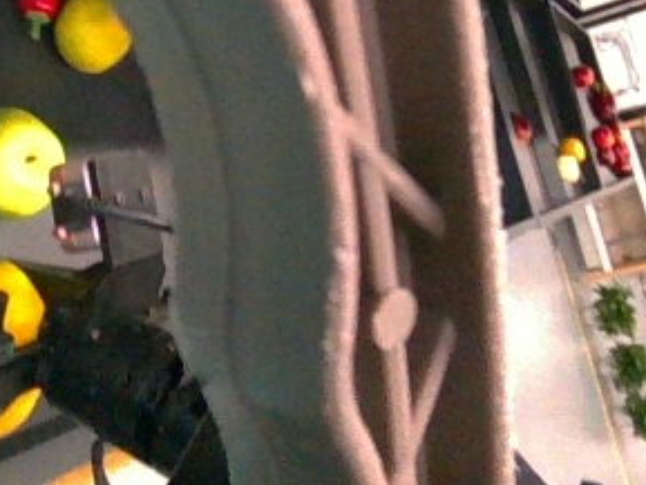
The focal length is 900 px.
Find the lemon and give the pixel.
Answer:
[23,302]

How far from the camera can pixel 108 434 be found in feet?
1.316

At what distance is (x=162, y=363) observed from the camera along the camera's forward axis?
396 mm

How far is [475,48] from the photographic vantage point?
0.066 meters

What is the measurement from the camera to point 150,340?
0.410 m

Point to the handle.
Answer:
(291, 50)
